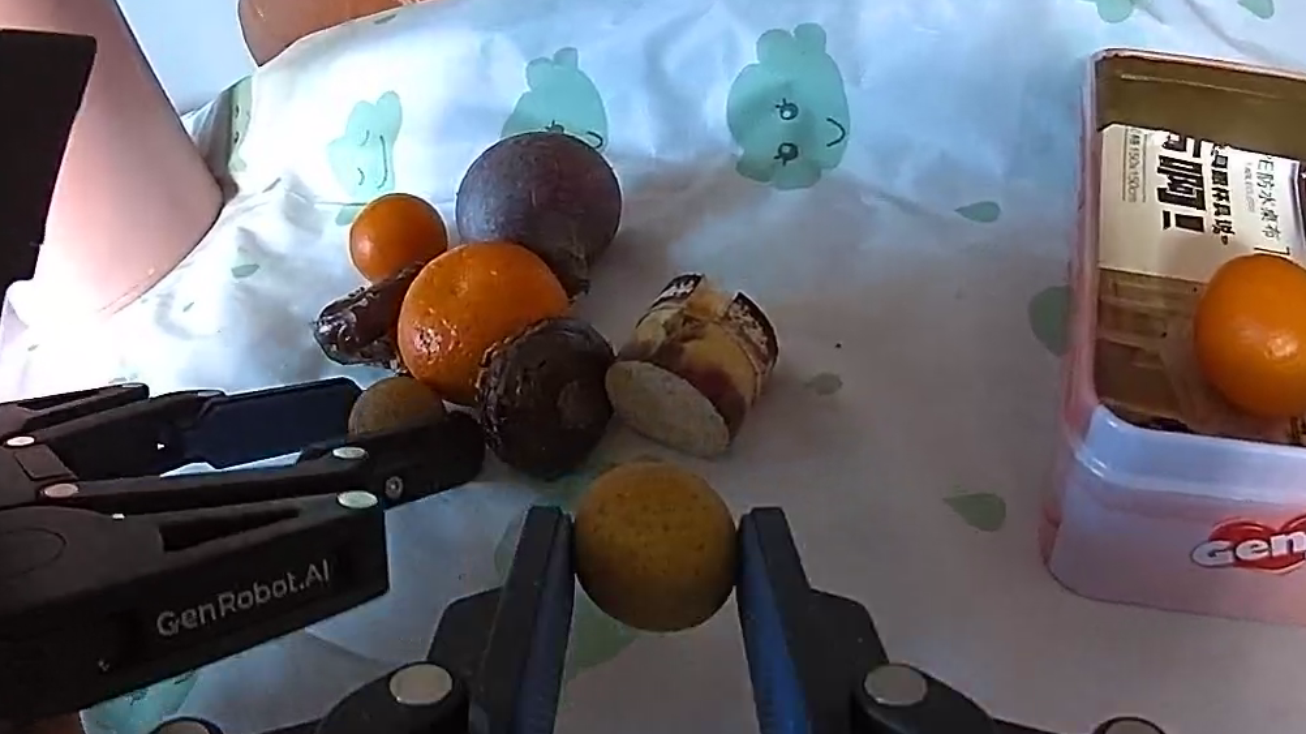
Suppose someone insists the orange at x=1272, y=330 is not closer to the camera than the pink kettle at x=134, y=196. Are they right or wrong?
Wrong.
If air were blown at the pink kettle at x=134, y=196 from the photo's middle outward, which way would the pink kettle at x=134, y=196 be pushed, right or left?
Left.
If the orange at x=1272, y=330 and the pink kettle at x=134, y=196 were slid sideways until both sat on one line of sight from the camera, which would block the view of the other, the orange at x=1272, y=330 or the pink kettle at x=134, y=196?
The orange.
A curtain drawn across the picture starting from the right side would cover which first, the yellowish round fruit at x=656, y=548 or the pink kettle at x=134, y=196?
The yellowish round fruit.
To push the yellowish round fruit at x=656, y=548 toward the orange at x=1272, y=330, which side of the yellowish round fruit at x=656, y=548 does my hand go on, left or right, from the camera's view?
Left.
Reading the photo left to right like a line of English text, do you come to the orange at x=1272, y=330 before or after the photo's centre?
After.
